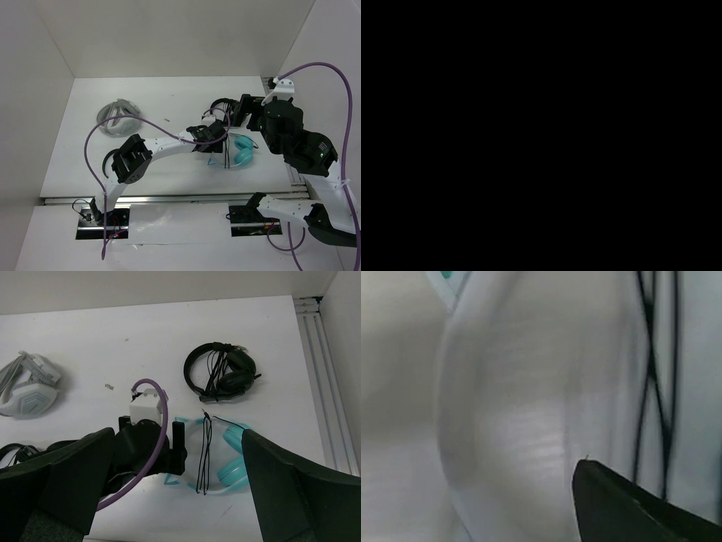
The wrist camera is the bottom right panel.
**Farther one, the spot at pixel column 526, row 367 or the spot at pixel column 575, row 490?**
the spot at pixel column 526, row 367

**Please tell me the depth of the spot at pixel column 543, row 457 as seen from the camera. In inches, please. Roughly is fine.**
8 inches

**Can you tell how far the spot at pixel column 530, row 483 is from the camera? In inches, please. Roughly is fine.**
8 inches

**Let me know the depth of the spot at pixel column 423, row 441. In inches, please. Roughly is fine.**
7 inches

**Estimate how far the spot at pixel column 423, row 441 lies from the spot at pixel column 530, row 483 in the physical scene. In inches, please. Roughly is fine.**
2 inches

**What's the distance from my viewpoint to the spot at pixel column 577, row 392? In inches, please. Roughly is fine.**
8 inches

